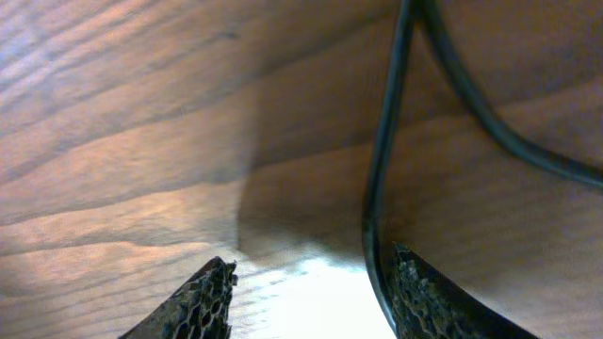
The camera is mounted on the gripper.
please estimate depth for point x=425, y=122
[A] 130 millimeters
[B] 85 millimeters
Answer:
[B]
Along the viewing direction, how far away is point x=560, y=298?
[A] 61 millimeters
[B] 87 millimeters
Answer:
[B]
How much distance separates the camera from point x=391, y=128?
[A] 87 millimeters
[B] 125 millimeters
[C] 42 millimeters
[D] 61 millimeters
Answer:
[A]
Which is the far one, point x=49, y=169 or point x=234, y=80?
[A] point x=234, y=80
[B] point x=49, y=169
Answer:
[B]
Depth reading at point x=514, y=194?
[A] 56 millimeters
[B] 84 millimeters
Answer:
[B]
